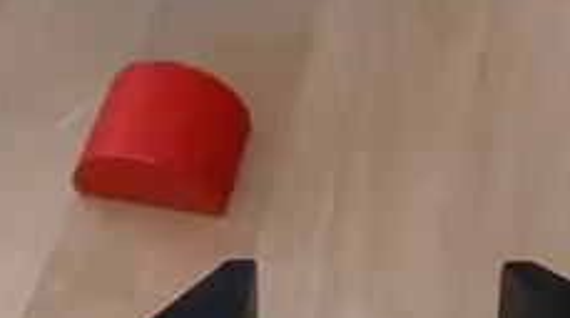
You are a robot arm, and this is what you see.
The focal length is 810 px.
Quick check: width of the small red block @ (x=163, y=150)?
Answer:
1.4 inches
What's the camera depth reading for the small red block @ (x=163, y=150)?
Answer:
7.4 inches
